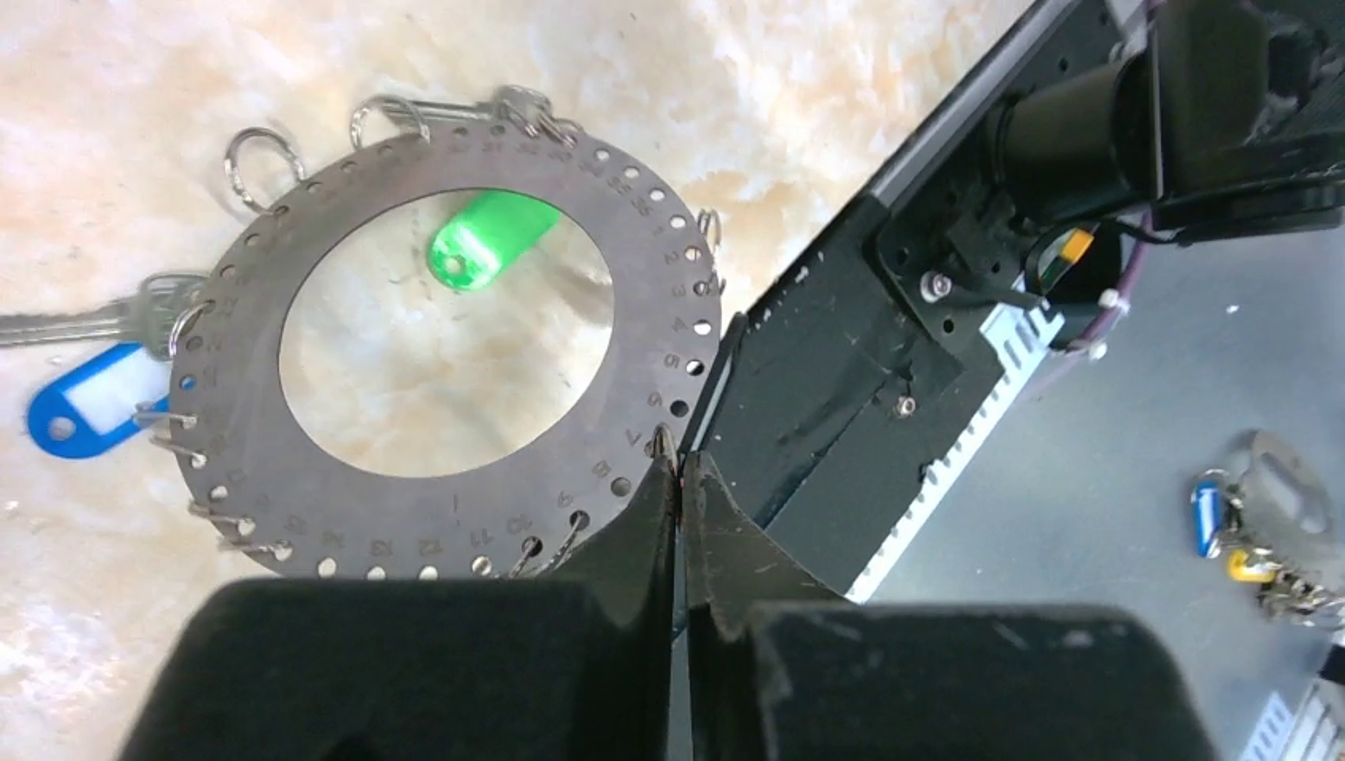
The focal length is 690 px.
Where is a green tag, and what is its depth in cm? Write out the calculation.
Position in the image: (484, 240)
Edge pixels: (465, 207), (512, 262)
Span in the image = sqrt((512 - 465)**2 + (262 - 207)**2) = 72 px
Real span ~ 2.1 cm
Depth = focal length * real span / span in the image = 690 * 2.1 / 72 = 20.1 cm
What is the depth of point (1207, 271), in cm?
40.4
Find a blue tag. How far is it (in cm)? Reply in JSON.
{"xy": [88, 403], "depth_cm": 18.1}
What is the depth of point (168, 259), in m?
0.19
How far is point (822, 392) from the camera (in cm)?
28.5
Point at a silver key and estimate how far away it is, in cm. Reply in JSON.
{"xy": [97, 316], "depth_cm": 18.1}
